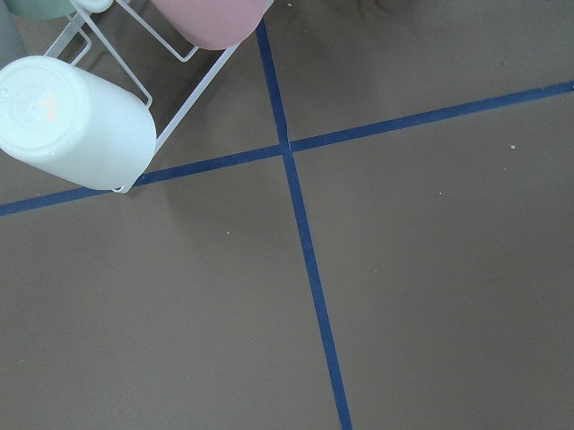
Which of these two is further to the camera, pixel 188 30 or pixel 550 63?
pixel 550 63

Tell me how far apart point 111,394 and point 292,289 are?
0.190 meters

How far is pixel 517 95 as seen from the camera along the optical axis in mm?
373

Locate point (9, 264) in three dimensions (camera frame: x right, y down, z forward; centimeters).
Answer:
(-25.5, 4.3, 38.2)

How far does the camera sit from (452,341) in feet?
1.220

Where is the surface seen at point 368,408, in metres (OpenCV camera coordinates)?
(0.072, 0.171, 0.373)

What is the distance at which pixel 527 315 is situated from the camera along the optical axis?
371 millimetres

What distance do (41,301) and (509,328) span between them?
42.3 cm

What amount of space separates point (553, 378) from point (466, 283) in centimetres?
11.5

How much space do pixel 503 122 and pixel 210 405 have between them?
366 mm

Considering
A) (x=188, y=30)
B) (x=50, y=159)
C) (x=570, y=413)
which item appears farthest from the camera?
(x=570, y=413)

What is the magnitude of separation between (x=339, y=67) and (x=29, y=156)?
26.3 centimetres

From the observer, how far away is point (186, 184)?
37.9 centimetres

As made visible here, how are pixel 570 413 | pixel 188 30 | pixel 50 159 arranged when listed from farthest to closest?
pixel 570 413, pixel 188 30, pixel 50 159

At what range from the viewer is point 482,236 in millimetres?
372

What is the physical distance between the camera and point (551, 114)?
37.2 centimetres

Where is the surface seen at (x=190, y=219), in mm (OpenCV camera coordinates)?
(-88, 2, 379)

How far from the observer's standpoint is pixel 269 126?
1.240ft

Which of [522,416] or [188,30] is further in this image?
[522,416]

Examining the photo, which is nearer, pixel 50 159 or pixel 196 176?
pixel 50 159

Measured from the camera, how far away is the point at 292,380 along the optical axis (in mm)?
375

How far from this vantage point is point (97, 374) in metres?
0.379

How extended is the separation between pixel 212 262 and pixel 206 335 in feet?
0.216
